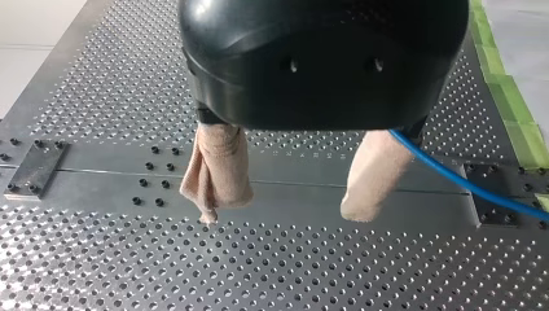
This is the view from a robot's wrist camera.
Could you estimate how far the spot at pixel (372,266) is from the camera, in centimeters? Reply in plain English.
The spot at pixel (372,266) has a depth from the camera of 46.8 centimeters.
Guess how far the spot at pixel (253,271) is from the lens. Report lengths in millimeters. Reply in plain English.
The range from the camera to the spot at pixel (253,271) is 464 millimeters.
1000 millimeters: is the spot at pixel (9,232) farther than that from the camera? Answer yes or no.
no
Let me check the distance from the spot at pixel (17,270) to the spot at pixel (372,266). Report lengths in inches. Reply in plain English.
Going straight from the spot at pixel (17,270) to the spot at pixel (372,266) covers 16.5 inches.
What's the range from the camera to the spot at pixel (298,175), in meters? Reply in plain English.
Along the camera's viewing axis, the spot at pixel (298,175) is 0.554 meters out.
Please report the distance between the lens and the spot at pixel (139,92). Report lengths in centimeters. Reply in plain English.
Relative to the camera, the spot at pixel (139,92) sits at a depth of 66.3 centimeters.
